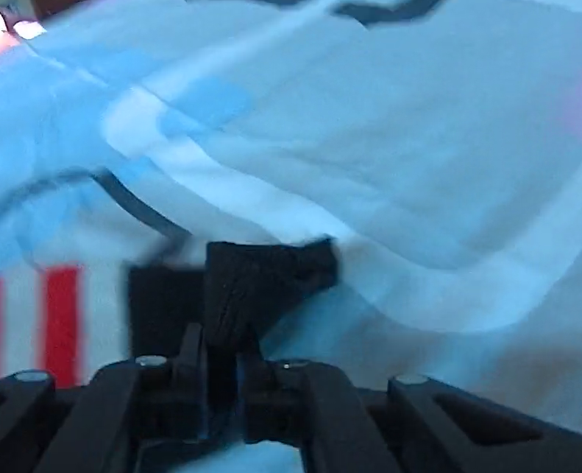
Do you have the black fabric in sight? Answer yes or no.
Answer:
Yes.
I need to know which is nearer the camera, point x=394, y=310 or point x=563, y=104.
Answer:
In this photo, of point x=394, y=310 and point x=563, y=104, the one closer to the camera is point x=394, y=310.
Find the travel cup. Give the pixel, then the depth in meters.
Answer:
I don't see the travel cup anywhere in the frame.
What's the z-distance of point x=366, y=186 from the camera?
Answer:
Relative to the camera, point x=366, y=186 sits at a depth of 0.20 meters.
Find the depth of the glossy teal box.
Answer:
This photo doesn't show any glossy teal box.
